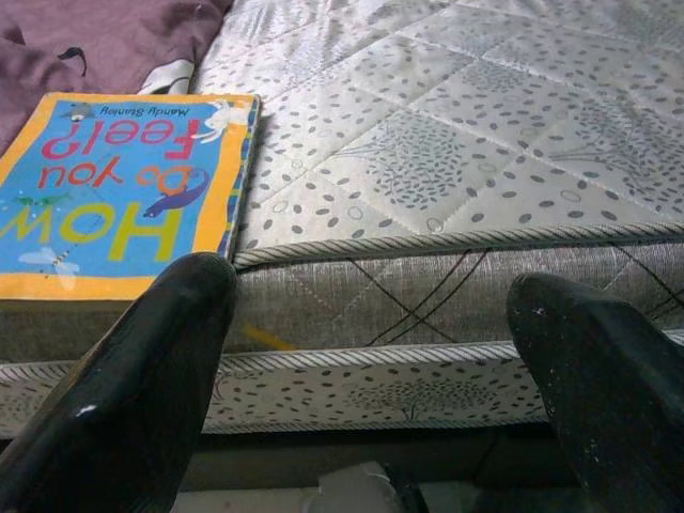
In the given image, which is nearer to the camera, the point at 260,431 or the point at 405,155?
the point at 405,155

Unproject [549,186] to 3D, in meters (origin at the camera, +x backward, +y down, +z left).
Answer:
(-0.257, -0.043, -0.123)

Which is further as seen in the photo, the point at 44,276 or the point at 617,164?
the point at 617,164

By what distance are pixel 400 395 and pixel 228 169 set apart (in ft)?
0.64

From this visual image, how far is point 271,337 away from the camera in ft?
0.85

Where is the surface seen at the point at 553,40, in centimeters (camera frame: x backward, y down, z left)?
(-37.6, -19.0, -18.3)

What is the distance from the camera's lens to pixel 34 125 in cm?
30.6

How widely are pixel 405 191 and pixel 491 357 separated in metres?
0.11

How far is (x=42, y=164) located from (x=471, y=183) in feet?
0.90

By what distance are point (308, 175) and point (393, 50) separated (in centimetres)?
18.2

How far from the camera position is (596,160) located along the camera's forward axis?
0.878ft

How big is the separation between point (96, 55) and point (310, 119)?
8.16 inches

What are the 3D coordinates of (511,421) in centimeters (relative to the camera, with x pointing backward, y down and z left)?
(-35.1, 13.2, -13.6)

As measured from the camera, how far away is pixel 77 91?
0.34 meters

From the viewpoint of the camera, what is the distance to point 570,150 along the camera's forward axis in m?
0.28

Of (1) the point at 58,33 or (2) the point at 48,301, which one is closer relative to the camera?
(2) the point at 48,301

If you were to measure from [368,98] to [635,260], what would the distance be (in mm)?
217

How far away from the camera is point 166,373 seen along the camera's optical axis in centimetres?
6.5

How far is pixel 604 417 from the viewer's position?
0.07 meters

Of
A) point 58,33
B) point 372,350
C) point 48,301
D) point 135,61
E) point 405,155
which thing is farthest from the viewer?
point 58,33

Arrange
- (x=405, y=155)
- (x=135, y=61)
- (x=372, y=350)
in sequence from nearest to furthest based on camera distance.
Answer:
(x=372, y=350), (x=405, y=155), (x=135, y=61)

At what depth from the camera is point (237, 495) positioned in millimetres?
510

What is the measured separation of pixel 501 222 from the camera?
243mm
